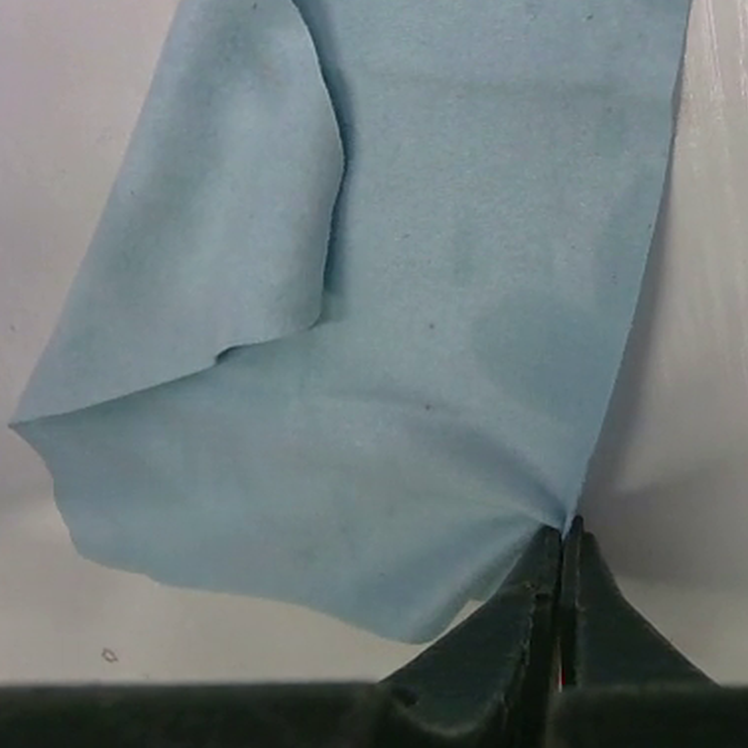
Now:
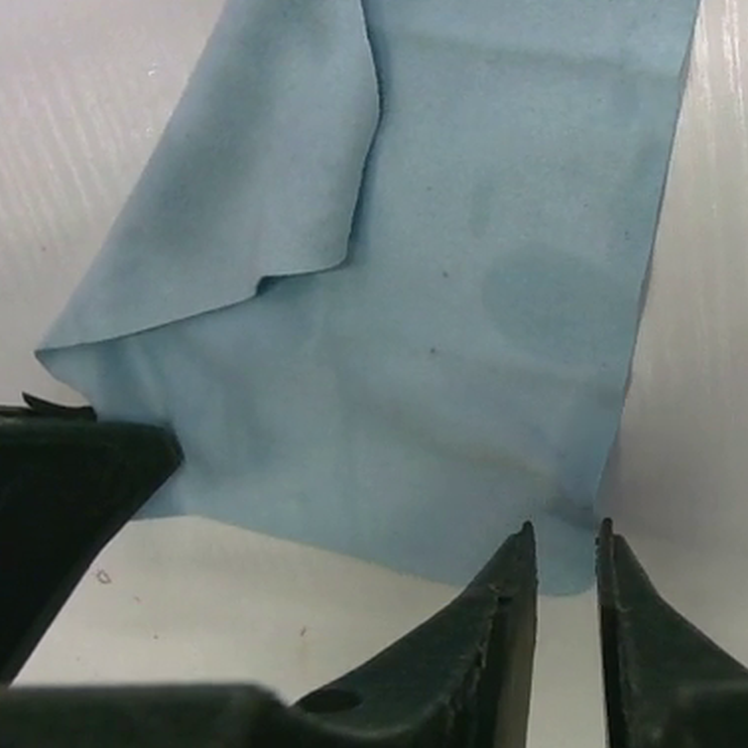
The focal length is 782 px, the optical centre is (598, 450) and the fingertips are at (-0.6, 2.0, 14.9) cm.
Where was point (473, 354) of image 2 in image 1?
[467, 407]
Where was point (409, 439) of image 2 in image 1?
[404, 496]
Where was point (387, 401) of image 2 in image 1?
[379, 460]
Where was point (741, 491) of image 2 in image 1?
out of view
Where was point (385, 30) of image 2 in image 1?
[343, 68]
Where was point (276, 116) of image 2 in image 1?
[229, 171]
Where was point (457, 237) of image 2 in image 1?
[440, 285]
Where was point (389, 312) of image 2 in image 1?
[374, 368]
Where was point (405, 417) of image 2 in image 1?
[399, 475]
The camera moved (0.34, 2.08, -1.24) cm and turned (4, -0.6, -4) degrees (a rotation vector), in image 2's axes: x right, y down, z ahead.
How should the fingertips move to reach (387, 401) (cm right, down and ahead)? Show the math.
In image 1: (379, 460)
Lens distortion: small
Corrected for the turn = (379, 460) rotated by (-4, 0.6, 4) degrees = (385, 500)
Parallax in y = 500 - 401 = 99 px
Pixels from centre = 500 - 450 = 50 px
Depth = (focal length × move down - pixels from centre × move ahead) / parallax = (782 × 2.08 - 50 × (-1.24)) / 99 = (1626.56 - (-62)) / 99 = 1688.56 / 99 = 17.1 cm
Right of the camera = (x - centre x) × depth / focal length = (387 - 598) × 17.1 / 782 = -4.6 cm
Down from the camera = (y - centre y) × depth / focal length = (401 - 450) × 17.1 / 782 = -1.1 cm
Offset = (right, down, depth) - fingertips = (-4.6, -1.1, 17.1) - (-0.6, 2.0, 14.9) = (-4.0, -3.1, 2.2) cm
Between the fingers? no
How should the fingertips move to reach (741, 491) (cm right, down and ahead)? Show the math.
In image 1: out of view, so can't triangulate
Estimated depth ≈ 15.0 cm
Right of the camera = (x - centre x) × depth / focal length = (741 - 598) × 15.0 / 782 = 2.7 cm
Down from the camera = (y - centre y) × depth / focal length = (491 - 450) × 15.0 / 782 = 0.8 cm
Offset = (right, down, depth) - fingertips = (2.7, 0.8, 15.0) - (-0.6, 2.0, 14.9) = (3.3, -1.2, 0.1) cm
Between the fingers? maybe
